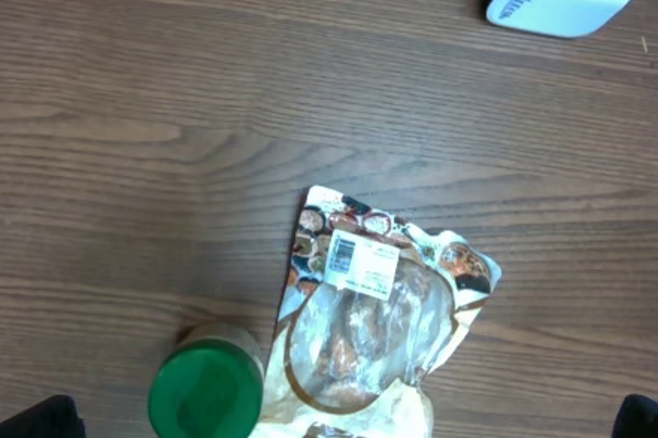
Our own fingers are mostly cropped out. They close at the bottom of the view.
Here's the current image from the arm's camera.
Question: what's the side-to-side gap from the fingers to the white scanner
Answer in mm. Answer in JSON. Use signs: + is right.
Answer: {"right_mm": 165}

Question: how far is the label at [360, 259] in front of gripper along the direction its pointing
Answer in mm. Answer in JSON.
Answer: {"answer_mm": 233}

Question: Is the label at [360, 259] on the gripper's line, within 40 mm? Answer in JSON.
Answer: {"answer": false}

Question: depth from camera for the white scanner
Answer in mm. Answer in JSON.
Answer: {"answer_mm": 344}

